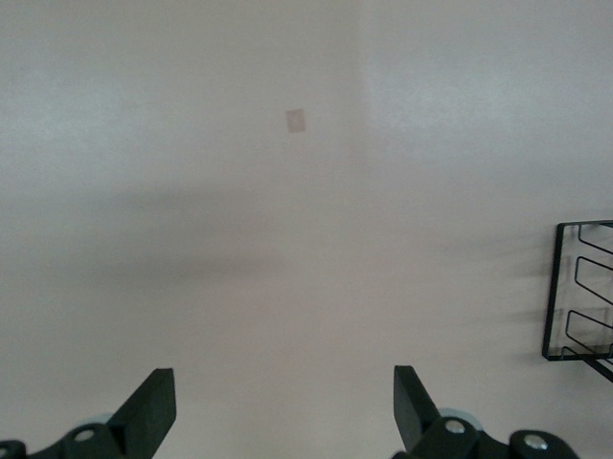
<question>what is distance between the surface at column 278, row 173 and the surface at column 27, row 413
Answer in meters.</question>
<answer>That's roughly 0.576 m.</answer>
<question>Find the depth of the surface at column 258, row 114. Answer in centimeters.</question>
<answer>Depth: 50.5 cm.</answer>
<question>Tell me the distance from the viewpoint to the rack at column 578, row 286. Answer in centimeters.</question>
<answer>It's 57.2 cm away.</answer>
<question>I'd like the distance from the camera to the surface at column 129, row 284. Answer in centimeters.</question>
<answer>Around 55.9 cm.</answer>
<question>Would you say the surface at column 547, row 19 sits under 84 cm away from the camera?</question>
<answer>yes</answer>
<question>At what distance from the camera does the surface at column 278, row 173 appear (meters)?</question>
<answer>About 0.524 m from the camera.</answer>
